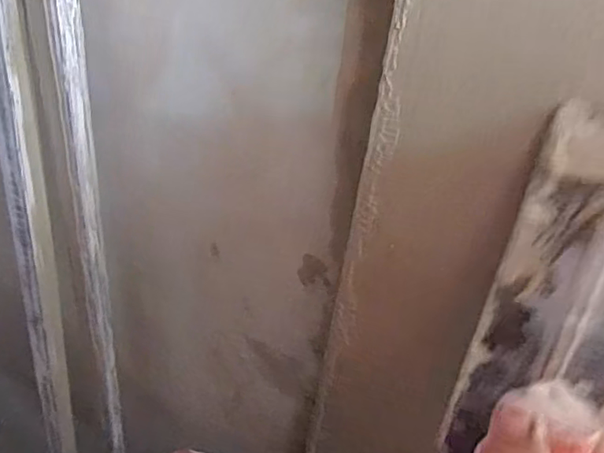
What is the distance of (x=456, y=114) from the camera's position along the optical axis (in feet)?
1.163

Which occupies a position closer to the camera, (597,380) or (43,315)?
(597,380)

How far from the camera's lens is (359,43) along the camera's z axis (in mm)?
406

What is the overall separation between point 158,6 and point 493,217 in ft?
0.945

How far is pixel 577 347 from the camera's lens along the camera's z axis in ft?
1.235

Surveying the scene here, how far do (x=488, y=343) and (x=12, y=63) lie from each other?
408 mm

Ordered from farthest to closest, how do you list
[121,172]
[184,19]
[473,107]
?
1. [121,172]
2. [184,19]
3. [473,107]

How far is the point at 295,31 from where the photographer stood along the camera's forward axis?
1.371 feet

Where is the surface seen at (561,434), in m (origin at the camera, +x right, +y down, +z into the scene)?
(0.118, 0.099, 0.326)

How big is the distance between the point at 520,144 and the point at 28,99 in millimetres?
378

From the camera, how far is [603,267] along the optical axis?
1.150 ft

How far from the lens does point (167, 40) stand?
18.27 inches

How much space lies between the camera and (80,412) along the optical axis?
794 millimetres

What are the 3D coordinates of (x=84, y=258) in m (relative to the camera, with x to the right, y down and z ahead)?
(-0.234, 0.033, 0.590)

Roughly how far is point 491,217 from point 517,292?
0.046m

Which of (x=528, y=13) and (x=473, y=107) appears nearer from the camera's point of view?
(x=528, y=13)

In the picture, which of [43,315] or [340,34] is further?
[43,315]

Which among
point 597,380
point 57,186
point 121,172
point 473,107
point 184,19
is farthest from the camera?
point 121,172

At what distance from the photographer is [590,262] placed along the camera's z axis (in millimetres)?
352

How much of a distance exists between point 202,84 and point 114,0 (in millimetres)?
102

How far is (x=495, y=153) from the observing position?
1.179ft

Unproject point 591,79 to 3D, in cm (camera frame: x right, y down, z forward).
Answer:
(13.1, -7.2, 31.4)

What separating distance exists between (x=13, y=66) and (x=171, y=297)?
38.0cm
